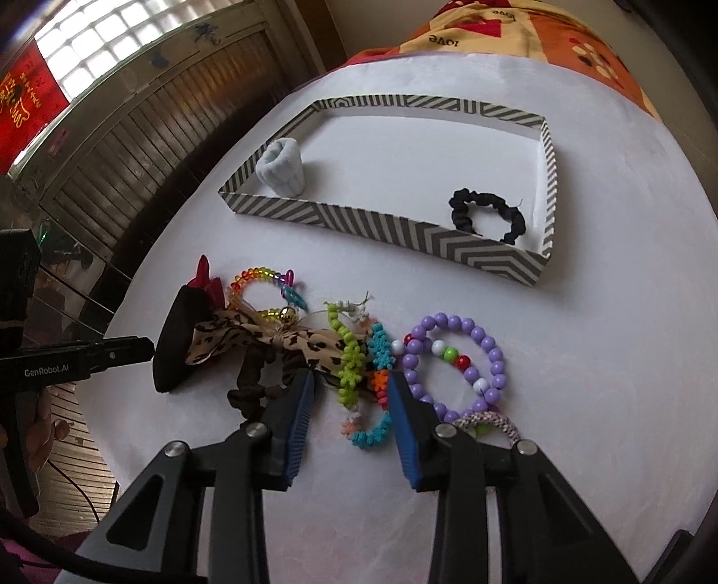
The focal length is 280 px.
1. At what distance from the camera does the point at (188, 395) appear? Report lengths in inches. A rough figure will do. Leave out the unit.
8
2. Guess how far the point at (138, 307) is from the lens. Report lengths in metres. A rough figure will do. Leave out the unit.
0.29
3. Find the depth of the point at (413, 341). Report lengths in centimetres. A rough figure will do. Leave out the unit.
16
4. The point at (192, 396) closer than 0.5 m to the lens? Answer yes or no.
yes
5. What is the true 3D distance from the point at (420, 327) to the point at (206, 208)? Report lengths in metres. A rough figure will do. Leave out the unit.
0.33
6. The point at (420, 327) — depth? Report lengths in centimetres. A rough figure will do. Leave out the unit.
16
